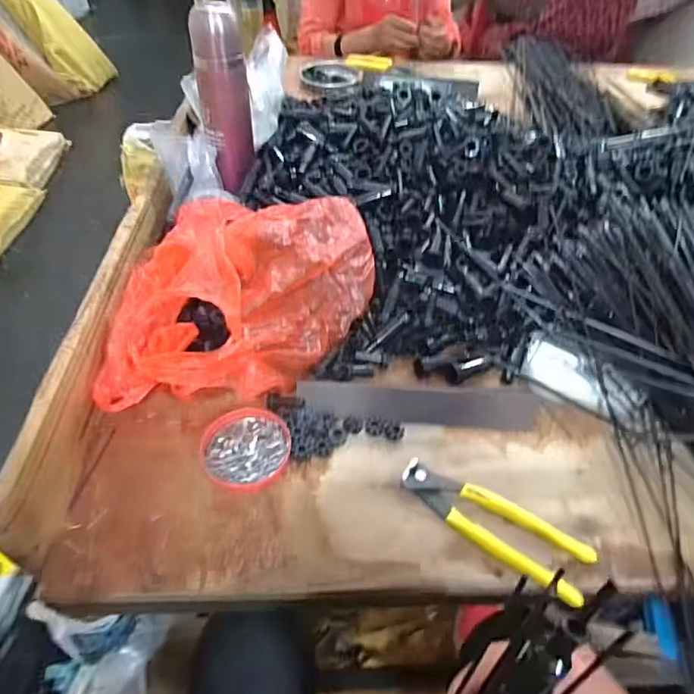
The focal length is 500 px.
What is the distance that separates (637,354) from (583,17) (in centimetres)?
177.4

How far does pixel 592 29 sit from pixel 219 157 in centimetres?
172.5

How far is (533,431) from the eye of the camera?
0.500 meters

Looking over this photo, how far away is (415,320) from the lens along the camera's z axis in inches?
22.24

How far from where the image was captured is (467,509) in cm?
43.8

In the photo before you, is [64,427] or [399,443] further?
[399,443]

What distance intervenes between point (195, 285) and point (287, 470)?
196mm

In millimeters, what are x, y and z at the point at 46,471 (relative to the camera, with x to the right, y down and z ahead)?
(-238, 99, 393)

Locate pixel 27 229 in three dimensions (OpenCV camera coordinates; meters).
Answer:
(-1.309, -0.483, 2.029)

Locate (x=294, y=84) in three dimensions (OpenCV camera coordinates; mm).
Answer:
(-122, -610, 1150)

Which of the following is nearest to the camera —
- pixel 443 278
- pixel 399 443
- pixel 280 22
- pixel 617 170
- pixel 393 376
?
pixel 399 443

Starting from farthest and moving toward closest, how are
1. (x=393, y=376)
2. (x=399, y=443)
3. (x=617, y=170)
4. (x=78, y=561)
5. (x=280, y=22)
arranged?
(x=280, y=22), (x=617, y=170), (x=393, y=376), (x=399, y=443), (x=78, y=561)

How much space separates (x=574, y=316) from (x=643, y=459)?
0.539 feet

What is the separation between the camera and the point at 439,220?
66.9 cm

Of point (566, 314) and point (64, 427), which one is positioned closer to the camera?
point (64, 427)

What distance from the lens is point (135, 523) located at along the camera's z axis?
41.5cm

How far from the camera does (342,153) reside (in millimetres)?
730

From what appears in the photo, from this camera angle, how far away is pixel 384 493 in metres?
0.452

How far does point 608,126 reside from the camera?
909 mm

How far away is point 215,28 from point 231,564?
59.7 cm

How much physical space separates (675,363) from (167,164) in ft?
2.163

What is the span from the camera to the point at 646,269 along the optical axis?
0.548 metres

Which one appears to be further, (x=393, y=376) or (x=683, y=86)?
(x=683, y=86)
